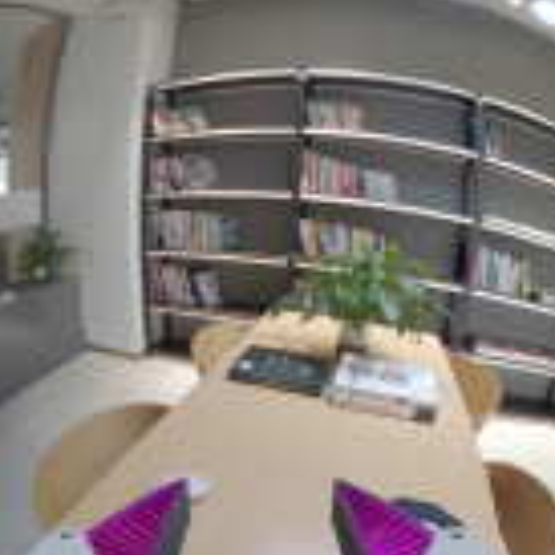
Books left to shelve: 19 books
What's the distance from my viewpoint to the spot at 107,451? Use m. -> Around 0.68 metres.
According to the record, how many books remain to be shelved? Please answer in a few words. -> 19 books
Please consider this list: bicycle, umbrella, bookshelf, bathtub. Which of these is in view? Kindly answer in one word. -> Bookshelf
Which one's further back, the spot at 508,346 or the spot at 95,322? -> It's the spot at 95,322.
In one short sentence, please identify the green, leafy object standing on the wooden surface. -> It is a potted plant.
Which is the more faraway one, the table @ 269,463 or the spot at 196,188? -> The spot at 196,188 is further.
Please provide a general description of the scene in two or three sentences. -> The photo shows a bright indoor reading area with a light wooden table surrounded by rounded chairs. A leafy potted plant and some books rest on the table, and tall shelves partly filled with books stand against a grey wall. Two gripper fingers with magenta ridged surfaces are visible at the bottom edge.
